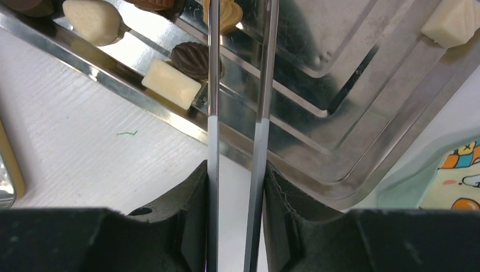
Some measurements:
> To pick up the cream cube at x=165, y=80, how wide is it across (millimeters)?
Something like 21 mm.
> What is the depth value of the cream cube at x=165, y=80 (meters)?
Maybe 0.166 m.
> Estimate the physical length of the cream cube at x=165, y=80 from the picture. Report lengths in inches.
1.4 in.
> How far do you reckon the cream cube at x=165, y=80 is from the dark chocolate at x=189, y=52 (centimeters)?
About 2.5 cm, straight-line.
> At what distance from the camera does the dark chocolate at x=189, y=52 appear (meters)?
0.162 m.
